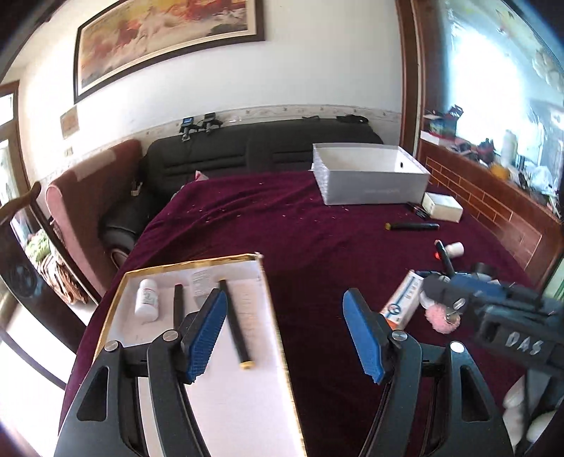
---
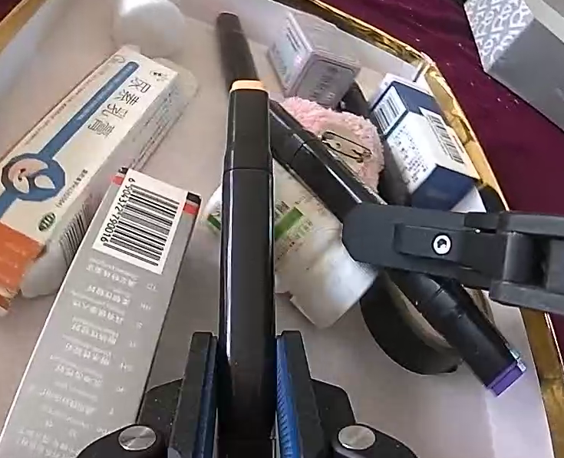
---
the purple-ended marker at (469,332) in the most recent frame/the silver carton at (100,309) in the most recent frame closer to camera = silver carton
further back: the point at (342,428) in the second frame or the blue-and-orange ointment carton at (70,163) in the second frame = blue-and-orange ointment carton at (70,163) in the second frame
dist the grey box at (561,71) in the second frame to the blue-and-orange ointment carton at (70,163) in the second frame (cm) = 54.1
